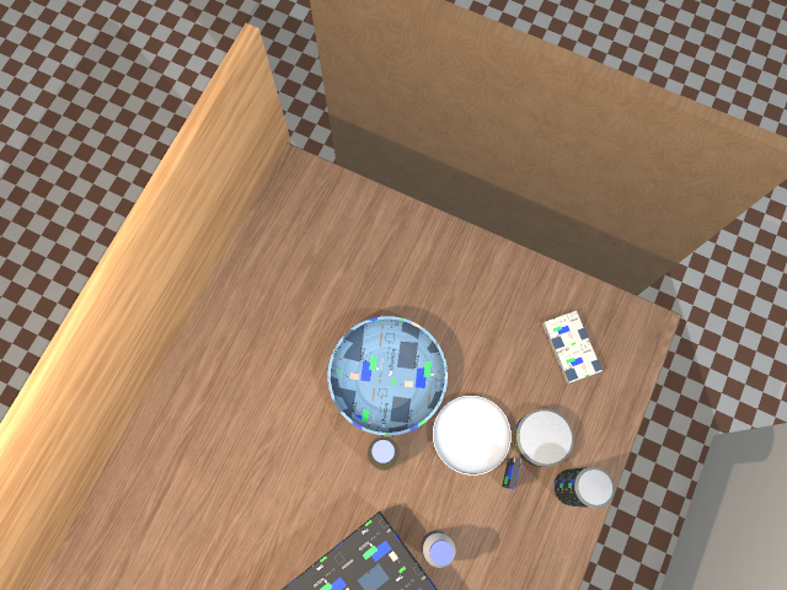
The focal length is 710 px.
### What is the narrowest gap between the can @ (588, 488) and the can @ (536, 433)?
about 0.5 in

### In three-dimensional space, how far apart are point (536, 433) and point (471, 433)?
about 3.9 in

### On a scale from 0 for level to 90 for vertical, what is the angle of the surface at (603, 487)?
about 0 deg

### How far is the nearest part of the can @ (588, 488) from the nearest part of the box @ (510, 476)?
about 2.5 in

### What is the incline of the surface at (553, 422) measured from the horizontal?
about 1 deg

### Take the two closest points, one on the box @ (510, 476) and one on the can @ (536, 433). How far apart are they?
about 0.4 in

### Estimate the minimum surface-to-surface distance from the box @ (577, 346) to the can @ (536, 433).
about 2.0 in

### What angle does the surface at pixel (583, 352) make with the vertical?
about 90 deg

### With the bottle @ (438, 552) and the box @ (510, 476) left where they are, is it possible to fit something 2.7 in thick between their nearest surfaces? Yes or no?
yes

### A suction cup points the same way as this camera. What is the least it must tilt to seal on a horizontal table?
about 15 deg

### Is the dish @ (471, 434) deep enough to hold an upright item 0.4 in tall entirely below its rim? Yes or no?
yes

